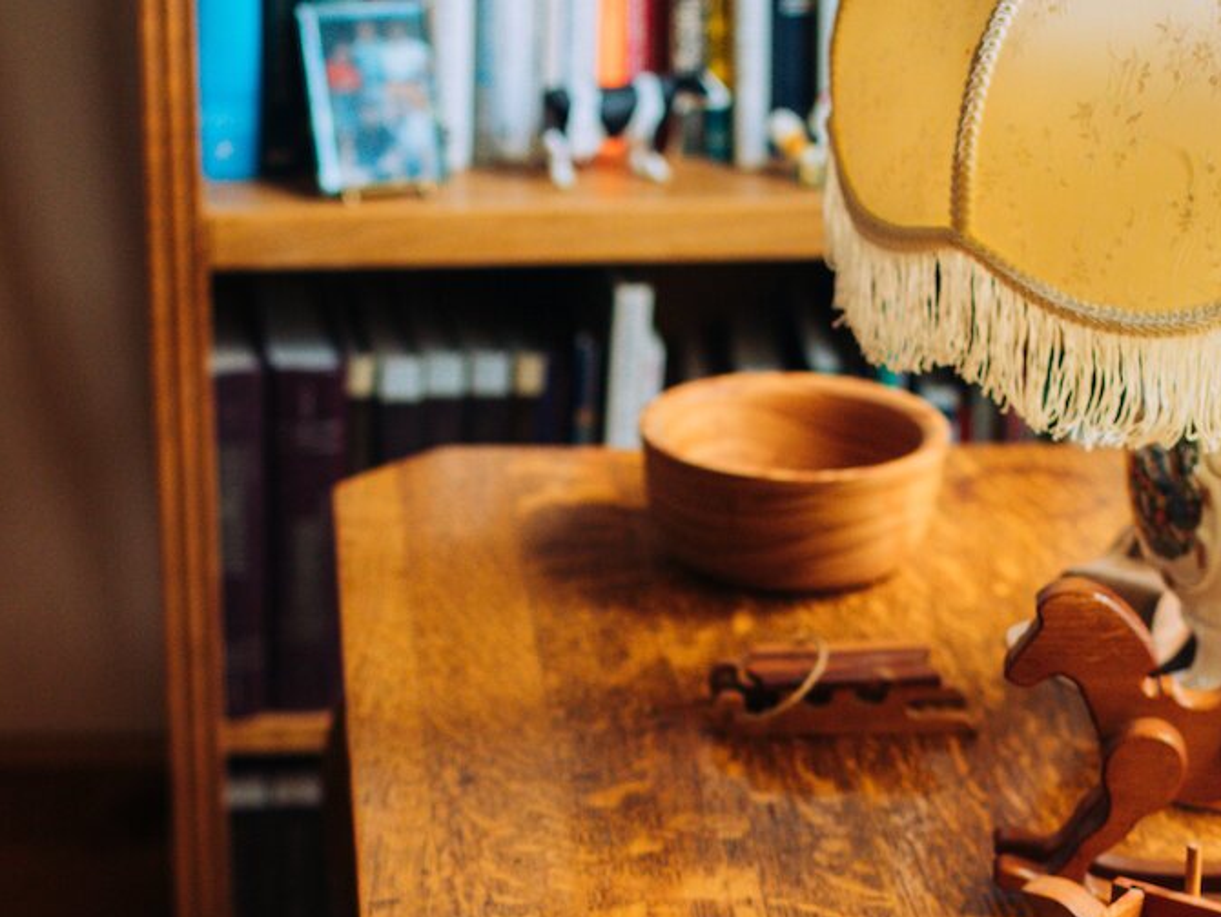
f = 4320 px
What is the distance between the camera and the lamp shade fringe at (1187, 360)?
approximately 1.616 meters
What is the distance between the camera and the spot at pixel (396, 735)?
approximately 1.842 meters
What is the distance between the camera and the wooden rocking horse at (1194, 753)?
approximately 1.699 meters
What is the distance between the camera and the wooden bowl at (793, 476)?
approximately 1.923 meters
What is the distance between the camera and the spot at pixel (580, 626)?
approximately 1.952 meters
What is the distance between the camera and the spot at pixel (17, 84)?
approximately 2.465 meters
